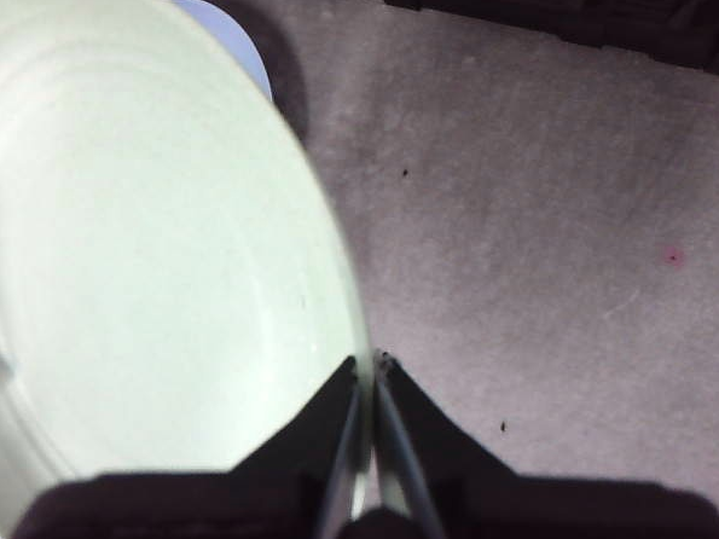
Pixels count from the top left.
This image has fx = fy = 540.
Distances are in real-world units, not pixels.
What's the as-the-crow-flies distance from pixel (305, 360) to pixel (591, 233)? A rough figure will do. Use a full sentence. The distance of pixel (305, 360) from pixel (591, 233) is about 22 centimeters.
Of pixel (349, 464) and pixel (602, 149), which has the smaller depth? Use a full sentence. When pixel (349, 464) and pixel (602, 149) are compared by distance to the camera, the closer is pixel (349, 464).
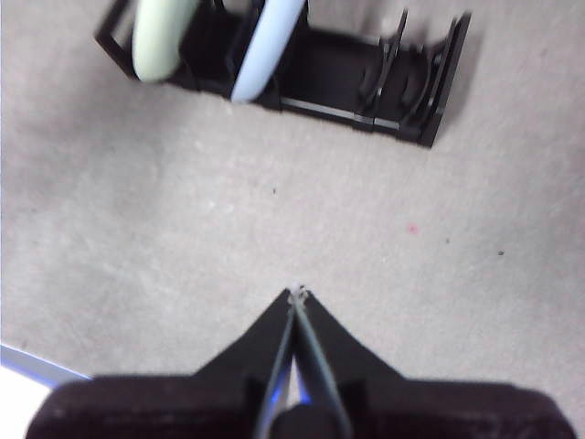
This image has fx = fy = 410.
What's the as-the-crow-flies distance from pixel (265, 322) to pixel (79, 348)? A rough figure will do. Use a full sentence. The distance of pixel (265, 322) from pixel (79, 348) is about 44 centimeters.
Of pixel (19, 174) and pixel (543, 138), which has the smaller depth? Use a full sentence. When pixel (19, 174) and pixel (543, 138) are compared by distance to the camera, the closer is pixel (543, 138).
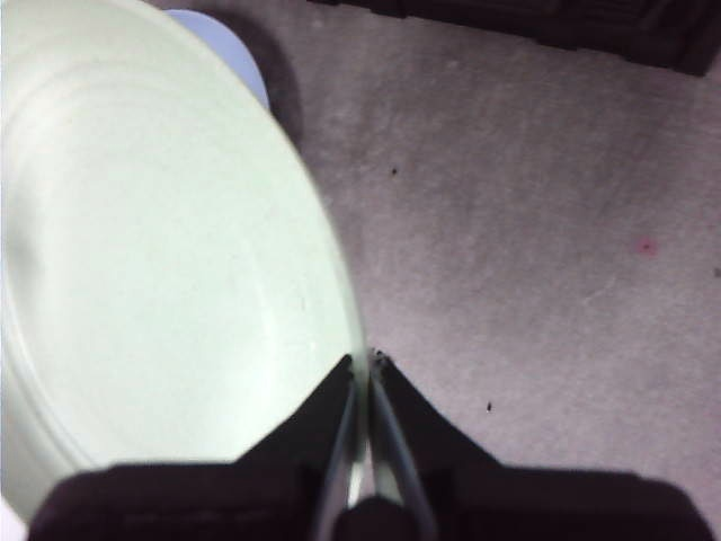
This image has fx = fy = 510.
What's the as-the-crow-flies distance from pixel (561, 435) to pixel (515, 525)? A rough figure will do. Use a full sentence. The distance of pixel (561, 435) from pixel (515, 525) is about 28 centimeters.
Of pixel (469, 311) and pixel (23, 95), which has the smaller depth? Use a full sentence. When pixel (469, 311) and pixel (23, 95) are compared by distance to the camera, the closer is pixel (23, 95).
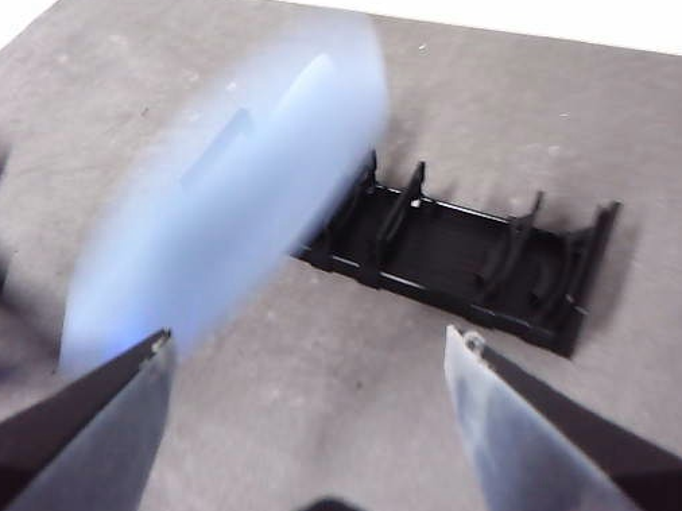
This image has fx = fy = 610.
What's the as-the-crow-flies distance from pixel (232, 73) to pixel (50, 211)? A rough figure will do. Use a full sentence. The distance of pixel (232, 73) from pixel (50, 211) is about 30 centimeters.
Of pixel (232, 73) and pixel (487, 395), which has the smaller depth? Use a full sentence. When pixel (232, 73) and pixel (487, 395) are compared by distance to the camera, the closer is pixel (487, 395).
